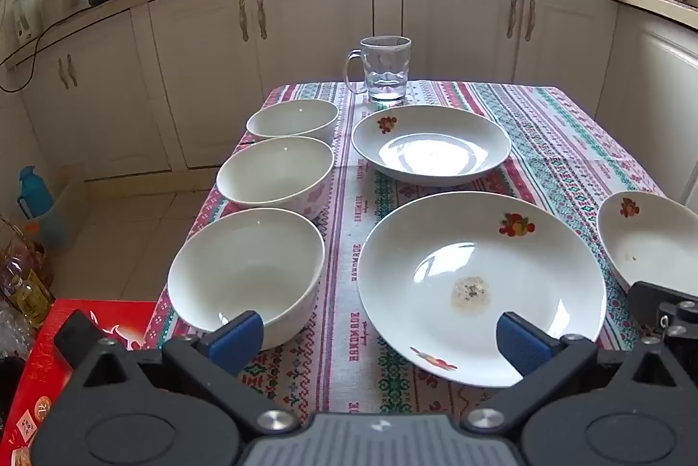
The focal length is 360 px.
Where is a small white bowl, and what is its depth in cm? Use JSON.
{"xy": [294, 118], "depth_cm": 43.8}
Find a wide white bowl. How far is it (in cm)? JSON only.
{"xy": [426, 146], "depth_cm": 43.1}
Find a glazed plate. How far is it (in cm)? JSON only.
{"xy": [653, 239], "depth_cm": 29.8}
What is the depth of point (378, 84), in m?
0.53
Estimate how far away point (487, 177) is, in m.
0.39
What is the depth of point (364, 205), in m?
0.36
